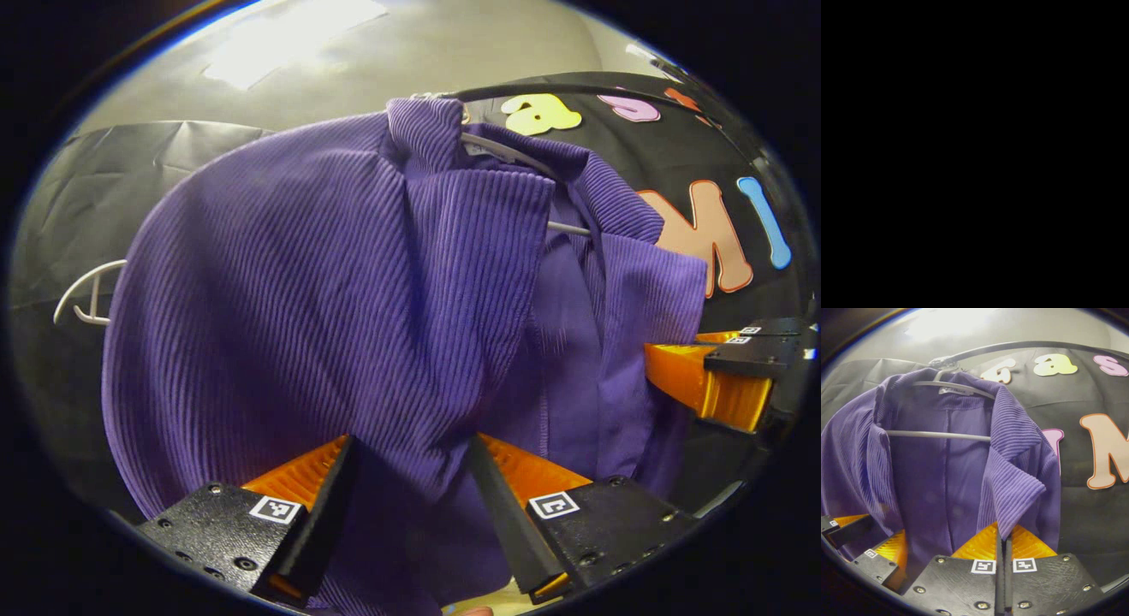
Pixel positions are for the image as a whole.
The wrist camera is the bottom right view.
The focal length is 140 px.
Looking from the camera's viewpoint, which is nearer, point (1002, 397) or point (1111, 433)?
point (1002, 397)

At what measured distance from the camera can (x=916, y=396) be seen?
168mm

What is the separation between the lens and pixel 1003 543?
91 millimetres

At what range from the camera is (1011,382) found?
0.606 meters

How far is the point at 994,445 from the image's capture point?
130 mm

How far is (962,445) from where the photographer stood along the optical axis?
0.610 ft

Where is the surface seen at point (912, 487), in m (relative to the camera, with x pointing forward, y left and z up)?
(0.161, 0.083, -0.036)

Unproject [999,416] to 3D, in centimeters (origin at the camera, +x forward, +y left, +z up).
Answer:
(13.3, -2.4, 5.4)

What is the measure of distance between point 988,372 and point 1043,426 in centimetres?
62.6

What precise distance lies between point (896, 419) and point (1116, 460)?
0.593m

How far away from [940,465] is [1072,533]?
1.698 ft

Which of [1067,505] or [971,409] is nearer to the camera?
[971,409]

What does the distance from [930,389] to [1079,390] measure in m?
0.583

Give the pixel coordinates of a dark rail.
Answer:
[1027,345]

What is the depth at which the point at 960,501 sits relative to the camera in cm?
17.3

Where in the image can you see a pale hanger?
(941, 434)

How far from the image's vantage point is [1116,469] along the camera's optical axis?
0.887 feet

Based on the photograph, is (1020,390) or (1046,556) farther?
(1020,390)

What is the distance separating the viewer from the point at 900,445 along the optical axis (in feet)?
0.516
